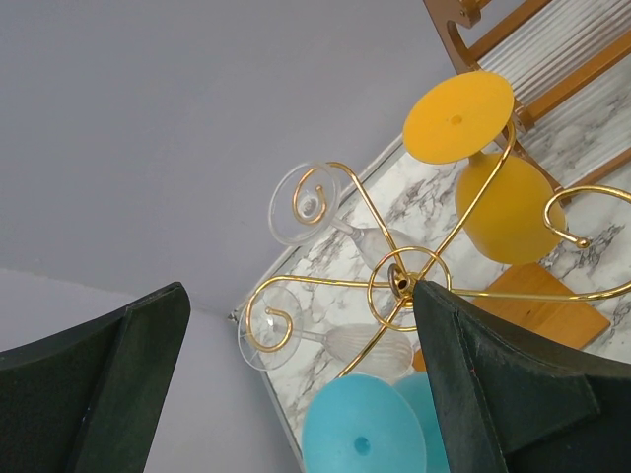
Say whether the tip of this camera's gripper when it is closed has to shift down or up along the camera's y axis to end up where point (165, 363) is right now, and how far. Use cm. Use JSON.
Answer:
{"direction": "down", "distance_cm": 2.1}

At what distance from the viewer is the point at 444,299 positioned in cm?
12.0

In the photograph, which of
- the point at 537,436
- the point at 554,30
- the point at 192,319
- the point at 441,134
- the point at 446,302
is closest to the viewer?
the point at 537,436

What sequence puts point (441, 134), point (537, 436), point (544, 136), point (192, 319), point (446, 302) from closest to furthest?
point (537, 436) → point (446, 302) → point (441, 134) → point (544, 136) → point (192, 319)

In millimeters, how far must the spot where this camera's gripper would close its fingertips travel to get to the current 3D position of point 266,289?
151

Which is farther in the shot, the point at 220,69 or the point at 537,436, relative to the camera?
the point at 220,69

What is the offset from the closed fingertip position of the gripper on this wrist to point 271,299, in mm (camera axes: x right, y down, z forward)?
(-29, 25, 142)

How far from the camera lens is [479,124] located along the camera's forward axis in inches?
9.76

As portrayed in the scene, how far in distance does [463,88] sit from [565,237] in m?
0.128

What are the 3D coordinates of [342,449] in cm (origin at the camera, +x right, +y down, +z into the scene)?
(1.3, 11.8, 21.7)

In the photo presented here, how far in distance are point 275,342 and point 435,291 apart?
171 millimetres

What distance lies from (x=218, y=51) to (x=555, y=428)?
52.7 cm

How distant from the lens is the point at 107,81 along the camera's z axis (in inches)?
17.71

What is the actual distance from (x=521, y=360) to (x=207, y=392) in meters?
0.635

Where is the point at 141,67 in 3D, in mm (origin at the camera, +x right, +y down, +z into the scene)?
(-212, -208, 457)

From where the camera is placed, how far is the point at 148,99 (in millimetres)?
483

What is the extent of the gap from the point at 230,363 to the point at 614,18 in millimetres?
827

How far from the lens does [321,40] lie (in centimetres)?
53.6

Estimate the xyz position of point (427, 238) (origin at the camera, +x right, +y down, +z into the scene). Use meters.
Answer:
(0.170, -0.004, 0.608)

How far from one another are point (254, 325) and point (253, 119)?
37.1 centimetres

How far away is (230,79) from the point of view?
51.4cm

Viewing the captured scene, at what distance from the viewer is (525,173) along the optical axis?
1.005ft

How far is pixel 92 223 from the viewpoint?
1.810 ft

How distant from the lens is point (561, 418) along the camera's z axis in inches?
2.40

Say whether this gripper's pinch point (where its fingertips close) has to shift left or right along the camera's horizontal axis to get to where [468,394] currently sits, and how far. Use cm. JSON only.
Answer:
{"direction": "right", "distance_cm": 4.5}

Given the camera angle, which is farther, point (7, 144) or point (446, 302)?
point (7, 144)
